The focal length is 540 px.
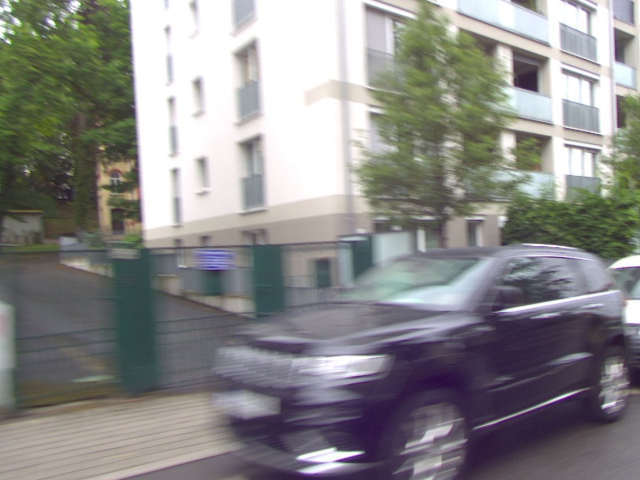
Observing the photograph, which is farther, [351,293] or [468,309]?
[351,293]

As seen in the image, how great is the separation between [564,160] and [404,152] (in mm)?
11336

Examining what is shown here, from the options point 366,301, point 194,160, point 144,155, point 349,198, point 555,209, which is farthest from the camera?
point 144,155

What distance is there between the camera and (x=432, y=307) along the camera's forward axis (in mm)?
4190

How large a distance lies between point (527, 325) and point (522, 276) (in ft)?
3.62

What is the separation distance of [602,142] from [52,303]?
71.4 ft

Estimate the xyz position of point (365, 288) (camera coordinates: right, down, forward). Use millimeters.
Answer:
(444, 456, 5256)

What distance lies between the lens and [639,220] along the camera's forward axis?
1379 centimetres

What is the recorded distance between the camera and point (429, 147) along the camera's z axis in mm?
11433

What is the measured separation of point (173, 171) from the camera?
2313 cm

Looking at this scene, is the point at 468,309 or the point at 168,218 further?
the point at 168,218

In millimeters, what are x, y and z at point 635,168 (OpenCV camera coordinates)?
(9146, -2001, 15254)

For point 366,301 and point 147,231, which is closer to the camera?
point 366,301

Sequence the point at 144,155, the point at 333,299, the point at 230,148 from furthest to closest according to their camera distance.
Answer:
the point at 144,155, the point at 230,148, the point at 333,299

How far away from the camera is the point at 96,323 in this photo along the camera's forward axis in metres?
6.28

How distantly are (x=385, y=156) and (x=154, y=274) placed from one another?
219 inches

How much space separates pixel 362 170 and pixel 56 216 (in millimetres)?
70812

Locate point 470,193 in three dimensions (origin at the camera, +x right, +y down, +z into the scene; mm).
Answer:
(3171, -927, 11289)

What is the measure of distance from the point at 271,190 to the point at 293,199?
1252mm

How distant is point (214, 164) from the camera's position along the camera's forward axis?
19.5 meters

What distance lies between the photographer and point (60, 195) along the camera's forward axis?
3169 inches

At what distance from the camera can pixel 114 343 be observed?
20.9 ft

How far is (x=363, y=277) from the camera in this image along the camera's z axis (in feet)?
18.2
